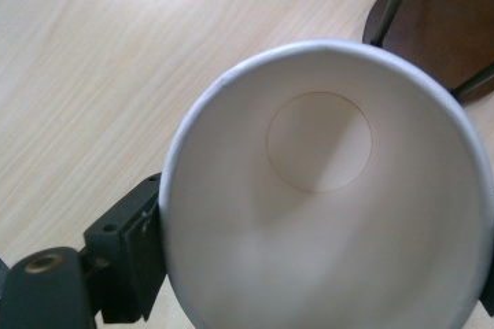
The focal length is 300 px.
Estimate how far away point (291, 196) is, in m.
0.137
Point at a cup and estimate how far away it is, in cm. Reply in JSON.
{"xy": [328, 206], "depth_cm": 13.3}
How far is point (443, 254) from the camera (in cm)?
7.6
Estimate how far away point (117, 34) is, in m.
0.257
